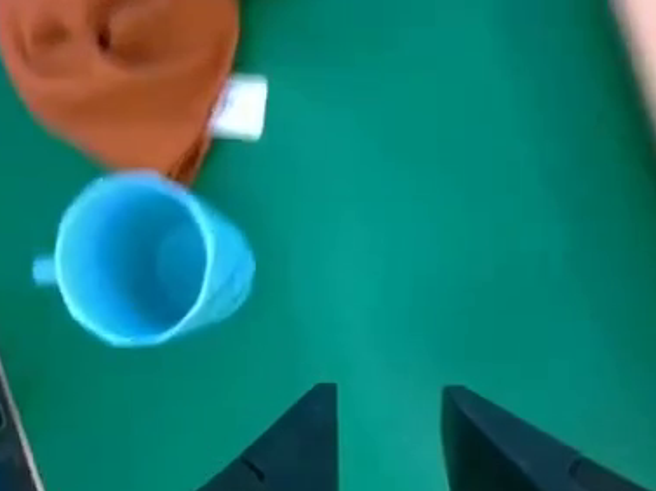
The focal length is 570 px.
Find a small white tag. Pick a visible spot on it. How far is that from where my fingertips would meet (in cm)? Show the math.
Where the fingertips would meet: at (407, 412), depth: about 10.9 cm
Small white tag: at (239, 107), depth: about 38.8 cm
Forward = object depth - fingertip depth = 38.8 - 10.9 = 27.9 cm
Right of the fingertips: about -8.9 cm
Down from the fingertips: about -16.2 cm
Straight-line distance = sqrt(forward^2 + right^2 + down^2) = sqrt(27.9^2 + (-8.9)^2 + (-16.2)^2) = 33.5 cm
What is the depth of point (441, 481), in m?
0.387
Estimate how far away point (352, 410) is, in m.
0.391
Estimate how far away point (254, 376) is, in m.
0.399
